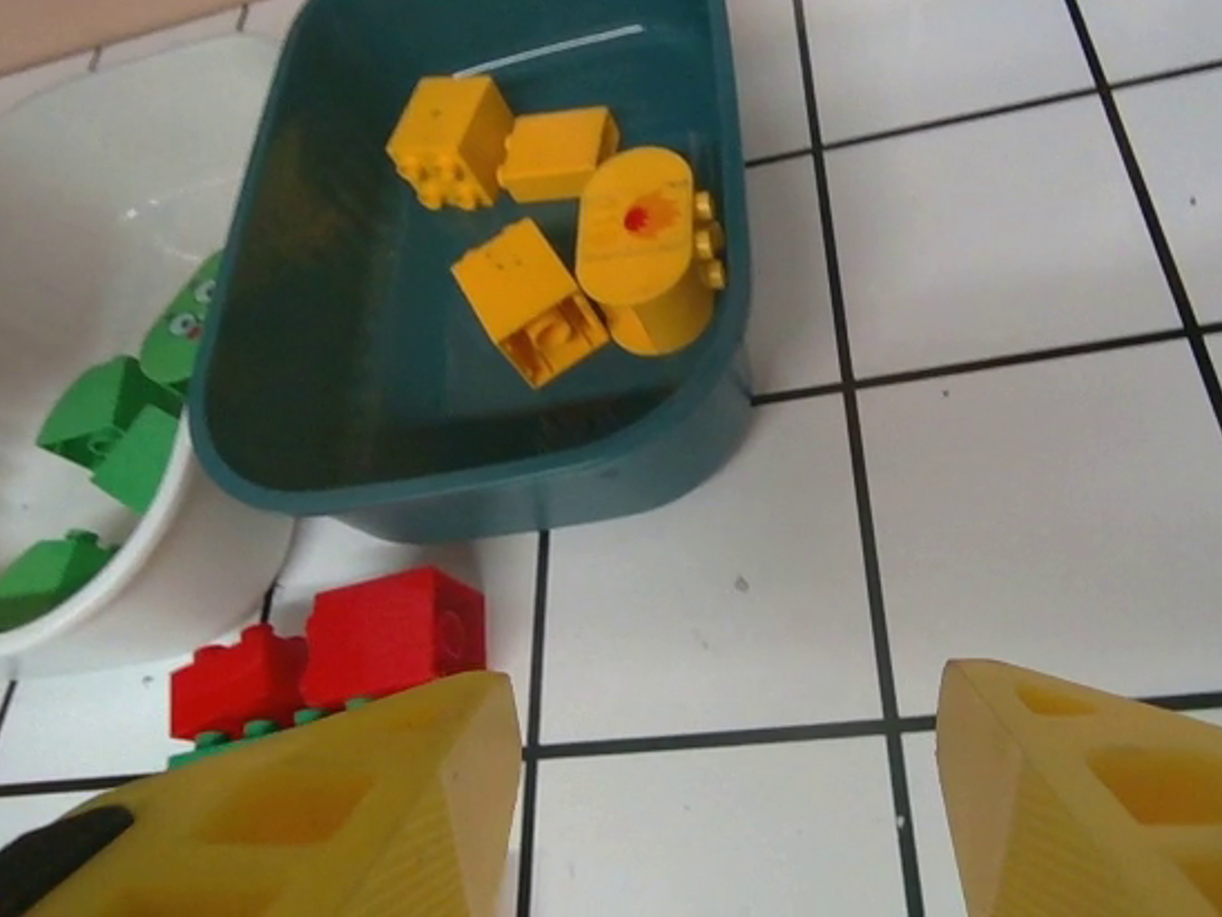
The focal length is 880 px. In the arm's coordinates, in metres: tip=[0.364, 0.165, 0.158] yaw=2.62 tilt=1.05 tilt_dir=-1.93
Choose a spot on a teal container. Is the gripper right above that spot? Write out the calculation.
Teal container: pixel (328, 384)
Where the gripper would land: (884, 843)
Error right in the image ≈ -0.166 m
Error up in the image ≈ 0.141 m
Image right, in the arm's axes = (cos(yaw), sin(yaw)) = (cos(2.62), sin(2.62)) = (-0.867, 0.498)
Image up, in the arm's axes = (-sin(yaw), cos(yaw)) = (-0.498, -0.867)
Move = error right × image right + error up × image up = -0.166 × (-0.867, 0.498) + 0.141 × (-0.498, -0.867) = (0.074, -0.205) m
New position = tip + move = (0.364, 0.165) + (0.074, -0.205) = (0.438, -0.040) m
Length of the move = √(0.074² + (-0.205)²) = 0.218 m
Lined up (within 0.02 m)? 0.218 ≥ 0.02, so no
